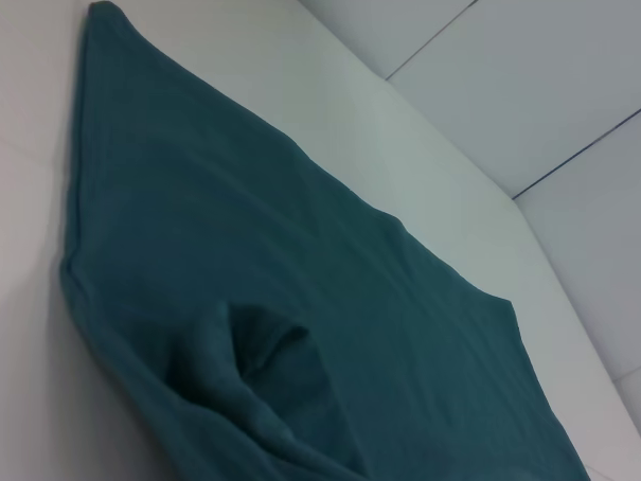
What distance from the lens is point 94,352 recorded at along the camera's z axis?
0.839 ft

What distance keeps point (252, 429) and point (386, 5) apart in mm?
711

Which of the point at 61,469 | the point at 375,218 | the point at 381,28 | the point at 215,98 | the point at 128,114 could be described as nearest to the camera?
the point at 61,469

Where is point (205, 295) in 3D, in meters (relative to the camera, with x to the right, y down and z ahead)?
(-0.060, 0.028, 0.332)

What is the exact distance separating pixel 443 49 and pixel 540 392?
508mm

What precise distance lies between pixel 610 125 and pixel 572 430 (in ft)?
1.985

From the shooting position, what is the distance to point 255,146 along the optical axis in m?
0.481

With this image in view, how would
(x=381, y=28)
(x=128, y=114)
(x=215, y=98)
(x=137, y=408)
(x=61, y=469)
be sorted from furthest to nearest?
1. (x=381, y=28)
2. (x=215, y=98)
3. (x=128, y=114)
4. (x=137, y=408)
5. (x=61, y=469)

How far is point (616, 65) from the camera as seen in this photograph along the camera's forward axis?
3.249ft

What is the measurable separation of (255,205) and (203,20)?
21.2 centimetres

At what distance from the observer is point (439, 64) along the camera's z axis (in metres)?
0.938

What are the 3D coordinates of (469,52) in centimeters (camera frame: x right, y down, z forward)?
(21.2, -26.8, 93.2)

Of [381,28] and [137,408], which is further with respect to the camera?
[381,28]

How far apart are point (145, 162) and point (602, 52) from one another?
32.58 inches

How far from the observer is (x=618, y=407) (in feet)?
2.861

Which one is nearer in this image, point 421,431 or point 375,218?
point 421,431

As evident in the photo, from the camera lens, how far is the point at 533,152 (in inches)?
43.16

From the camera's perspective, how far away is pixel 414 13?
87.6 cm

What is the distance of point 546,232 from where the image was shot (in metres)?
1.111

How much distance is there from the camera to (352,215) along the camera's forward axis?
54.8 cm

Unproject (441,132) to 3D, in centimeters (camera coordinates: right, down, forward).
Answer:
(19.0, -17.0, 102.4)

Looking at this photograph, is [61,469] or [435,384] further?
[435,384]

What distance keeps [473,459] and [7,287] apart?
334 mm
